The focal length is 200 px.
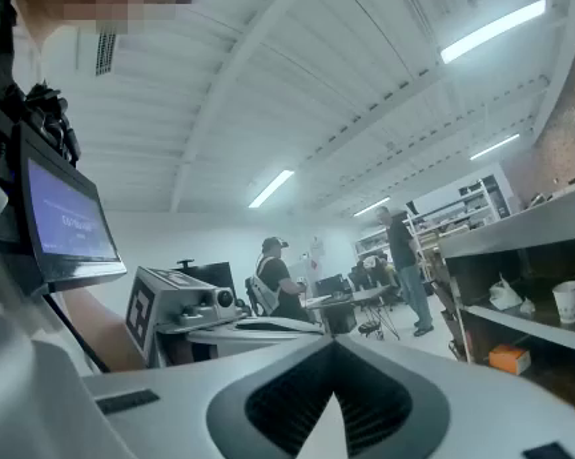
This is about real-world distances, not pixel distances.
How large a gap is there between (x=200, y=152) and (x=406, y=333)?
11.568 ft

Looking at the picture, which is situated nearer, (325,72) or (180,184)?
(325,72)

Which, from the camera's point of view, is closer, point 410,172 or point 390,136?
point 390,136

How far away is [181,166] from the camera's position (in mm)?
2427

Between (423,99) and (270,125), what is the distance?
6.459ft

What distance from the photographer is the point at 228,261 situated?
354.5 centimetres

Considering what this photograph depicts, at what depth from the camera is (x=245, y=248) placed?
3.888 meters

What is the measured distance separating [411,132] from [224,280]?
3744 millimetres

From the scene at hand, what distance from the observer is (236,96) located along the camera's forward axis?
1780 mm

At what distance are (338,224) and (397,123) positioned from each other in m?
3.017

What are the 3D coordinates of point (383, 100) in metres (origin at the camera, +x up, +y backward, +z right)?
(1.585, -1.981, 1.080)

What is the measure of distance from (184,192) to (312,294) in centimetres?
280.2

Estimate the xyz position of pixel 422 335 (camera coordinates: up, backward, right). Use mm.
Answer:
(-1324, -1885, 1576)

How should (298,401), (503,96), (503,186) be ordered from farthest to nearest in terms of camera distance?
(503,186), (503,96), (298,401)

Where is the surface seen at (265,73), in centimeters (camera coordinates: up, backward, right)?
(138.4, -158.5, -26.1)

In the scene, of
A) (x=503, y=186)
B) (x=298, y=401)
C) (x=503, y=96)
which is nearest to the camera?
(x=298, y=401)

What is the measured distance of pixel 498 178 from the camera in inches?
111.16

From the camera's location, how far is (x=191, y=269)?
2.930 meters

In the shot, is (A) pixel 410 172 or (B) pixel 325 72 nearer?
(B) pixel 325 72

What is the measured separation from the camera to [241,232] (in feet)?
13.025

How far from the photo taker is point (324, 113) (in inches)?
84.92

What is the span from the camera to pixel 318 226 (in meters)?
4.749

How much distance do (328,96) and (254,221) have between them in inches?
111.16
